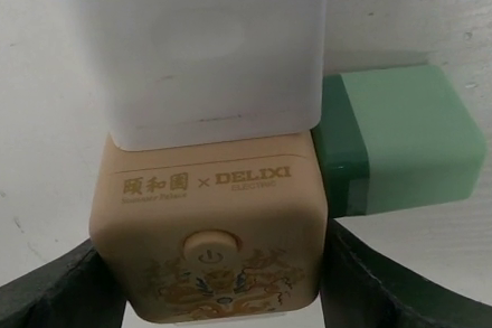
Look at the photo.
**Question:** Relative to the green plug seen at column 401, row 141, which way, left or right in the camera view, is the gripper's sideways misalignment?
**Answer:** Left.

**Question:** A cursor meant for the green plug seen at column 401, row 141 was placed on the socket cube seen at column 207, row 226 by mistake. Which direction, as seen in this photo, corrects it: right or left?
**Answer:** Right.

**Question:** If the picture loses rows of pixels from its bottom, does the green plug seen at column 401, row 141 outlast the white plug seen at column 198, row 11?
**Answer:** No.

